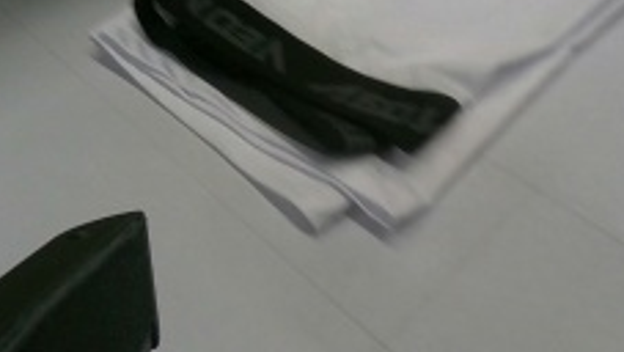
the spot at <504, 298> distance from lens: 214mm
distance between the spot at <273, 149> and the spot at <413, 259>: 80mm
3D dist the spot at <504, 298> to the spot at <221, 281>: 109mm
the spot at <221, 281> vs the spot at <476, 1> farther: the spot at <476, 1>
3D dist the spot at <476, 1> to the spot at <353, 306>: 178mm
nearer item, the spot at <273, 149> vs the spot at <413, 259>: the spot at <413, 259>
